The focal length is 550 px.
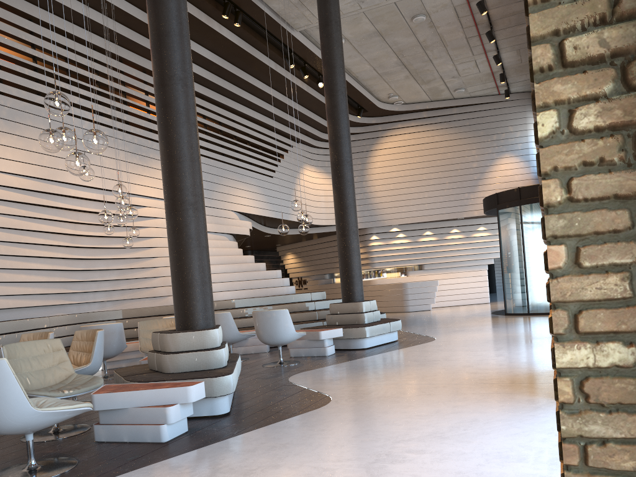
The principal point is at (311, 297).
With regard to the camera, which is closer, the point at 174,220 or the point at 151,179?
the point at 174,220

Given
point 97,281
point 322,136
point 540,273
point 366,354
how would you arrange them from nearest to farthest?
1. point 366,354
2. point 97,281
3. point 540,273
4. point 322,136

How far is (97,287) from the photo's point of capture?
9478 mm

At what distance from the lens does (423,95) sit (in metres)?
15.5

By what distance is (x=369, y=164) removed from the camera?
55.3 feet

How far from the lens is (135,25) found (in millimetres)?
9074

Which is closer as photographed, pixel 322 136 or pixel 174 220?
pixel 174 220

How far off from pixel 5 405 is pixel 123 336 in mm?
4511

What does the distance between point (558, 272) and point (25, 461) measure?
3.65m

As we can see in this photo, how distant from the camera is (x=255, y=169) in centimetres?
1339

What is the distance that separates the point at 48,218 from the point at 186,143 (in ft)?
13.4

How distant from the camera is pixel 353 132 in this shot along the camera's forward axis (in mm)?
16620

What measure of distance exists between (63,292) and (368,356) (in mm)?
5021

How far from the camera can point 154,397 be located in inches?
158

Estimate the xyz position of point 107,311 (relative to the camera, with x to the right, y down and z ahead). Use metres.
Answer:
(-3.63, 0.24, 9.72)

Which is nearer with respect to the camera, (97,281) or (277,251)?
(97,281)

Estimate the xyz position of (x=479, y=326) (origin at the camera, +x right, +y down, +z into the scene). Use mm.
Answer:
(3191, 543, 10391)

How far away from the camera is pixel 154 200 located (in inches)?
393

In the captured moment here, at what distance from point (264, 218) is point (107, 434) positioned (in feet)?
34.5

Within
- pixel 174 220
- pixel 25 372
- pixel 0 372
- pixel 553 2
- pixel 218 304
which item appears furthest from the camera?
pixel 218 304

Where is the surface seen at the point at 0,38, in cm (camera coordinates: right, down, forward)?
(-421, -352, 743)

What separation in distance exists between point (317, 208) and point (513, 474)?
14389 millimetres

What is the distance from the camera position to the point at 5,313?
7.68 meters
